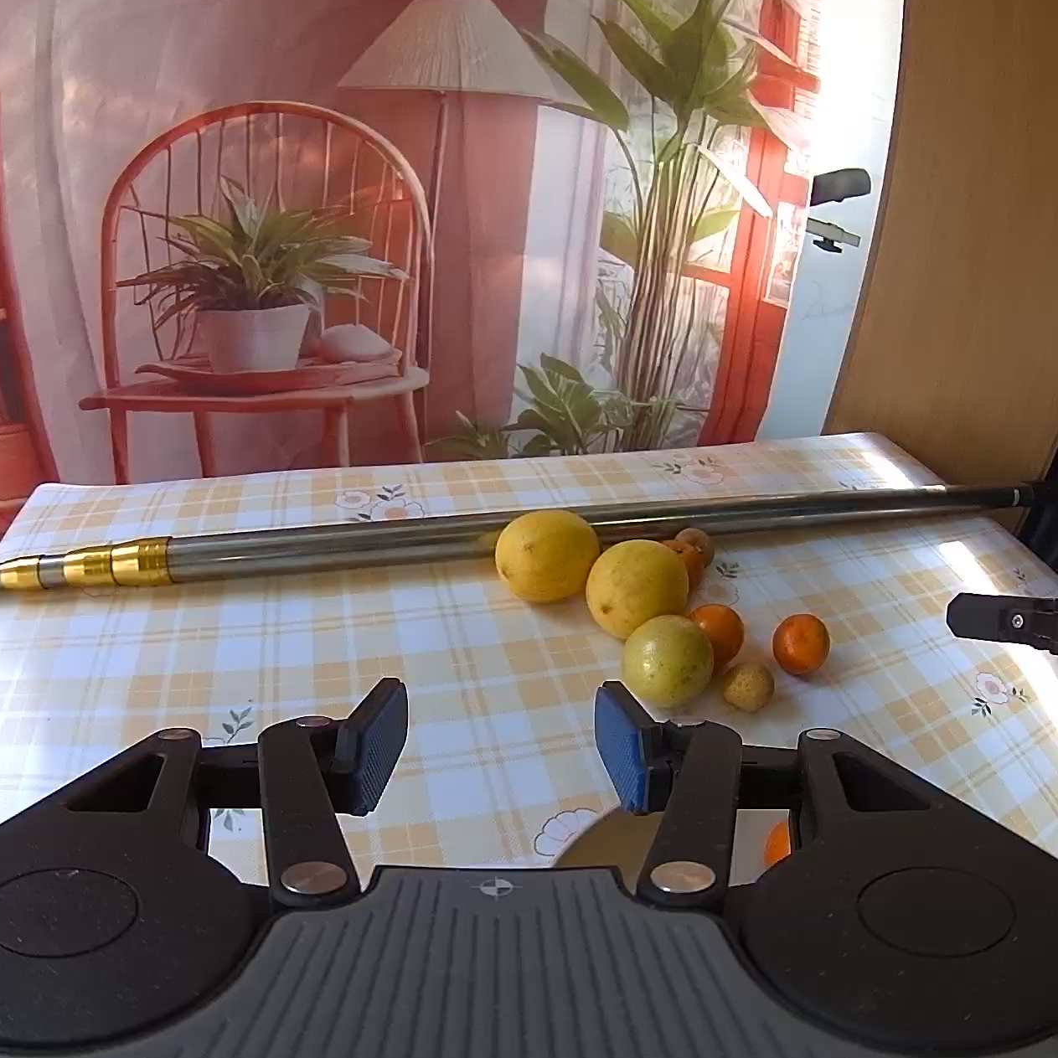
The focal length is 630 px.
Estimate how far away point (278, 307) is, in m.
0.68
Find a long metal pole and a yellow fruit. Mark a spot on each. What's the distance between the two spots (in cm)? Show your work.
Long metal pole: pixel (148, 562), depth ≈ 34.9 cm
Yellow fruit: pixel (637, 580), depth ≈ 32.9 cm
Difference in the image plane ≈ 29.2 cm
Depth difference = 34.9 − 32.9 = 2.0 cm
Distance = √(difference in the image plane² + depth difference²) = √(29.2² + 2.0²) = 29.3 cm
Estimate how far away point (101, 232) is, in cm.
56.4
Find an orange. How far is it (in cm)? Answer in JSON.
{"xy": [800, 642], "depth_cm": 32.6}
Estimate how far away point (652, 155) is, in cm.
63.6
